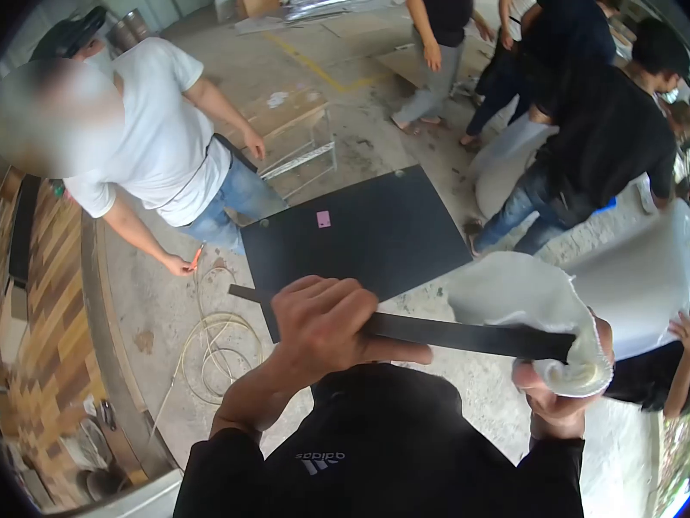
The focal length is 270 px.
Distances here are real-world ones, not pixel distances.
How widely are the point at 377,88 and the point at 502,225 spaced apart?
1506 millimetres

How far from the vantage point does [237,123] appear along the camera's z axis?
0.743 meters

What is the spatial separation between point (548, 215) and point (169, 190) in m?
1.285

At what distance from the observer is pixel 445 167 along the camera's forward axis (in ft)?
5.248

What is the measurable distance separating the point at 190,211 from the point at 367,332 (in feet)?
2.484

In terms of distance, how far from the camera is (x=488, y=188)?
54.75 inches

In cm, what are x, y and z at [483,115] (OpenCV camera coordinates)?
(94.3, -98.7, 144.9)

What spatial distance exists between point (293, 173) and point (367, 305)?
1838 mm

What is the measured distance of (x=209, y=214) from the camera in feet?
2.710

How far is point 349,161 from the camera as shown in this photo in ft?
5.372

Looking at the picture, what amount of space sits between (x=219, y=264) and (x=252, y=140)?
3.045 ft

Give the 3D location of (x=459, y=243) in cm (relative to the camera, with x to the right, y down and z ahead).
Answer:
(39.1, -5.1, 85.2)

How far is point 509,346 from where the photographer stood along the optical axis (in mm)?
130

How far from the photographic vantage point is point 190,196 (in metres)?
0.698

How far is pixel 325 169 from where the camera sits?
1633mm

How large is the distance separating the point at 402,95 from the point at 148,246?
2.000 m

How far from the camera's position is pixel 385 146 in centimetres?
170.9

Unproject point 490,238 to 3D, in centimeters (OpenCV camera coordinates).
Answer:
(74.3, -10.7, 121.8)
